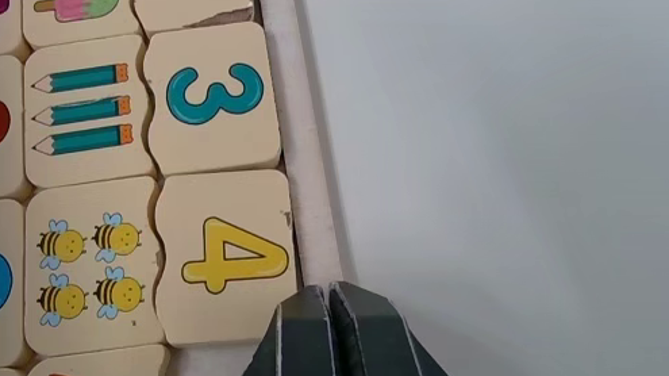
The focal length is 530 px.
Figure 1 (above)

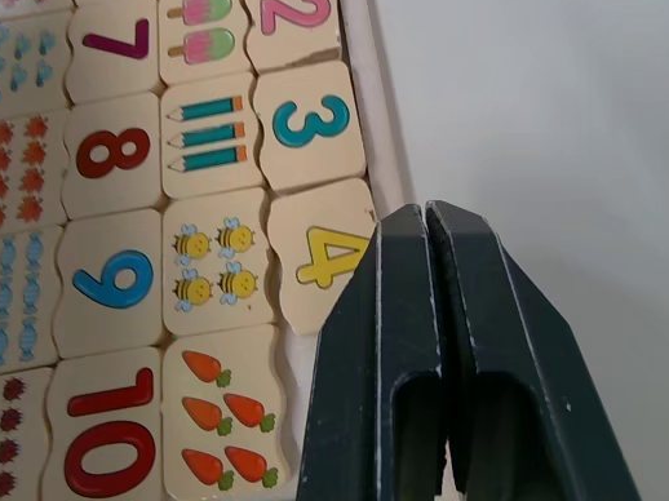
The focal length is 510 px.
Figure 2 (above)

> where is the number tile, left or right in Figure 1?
left
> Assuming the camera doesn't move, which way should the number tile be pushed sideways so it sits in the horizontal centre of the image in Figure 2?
right
